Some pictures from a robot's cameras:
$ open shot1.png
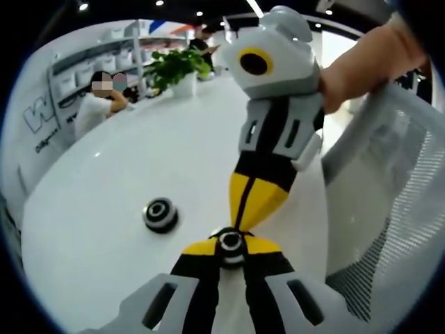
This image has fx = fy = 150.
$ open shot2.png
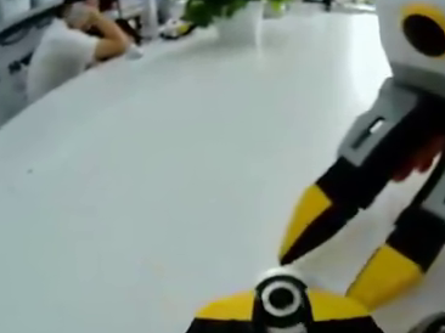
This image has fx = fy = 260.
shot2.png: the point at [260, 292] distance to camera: 0.122 m
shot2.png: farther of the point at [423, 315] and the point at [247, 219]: The point at [247, 219]
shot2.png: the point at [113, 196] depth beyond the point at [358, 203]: 0.118 m
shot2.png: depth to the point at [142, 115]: 0.387 m
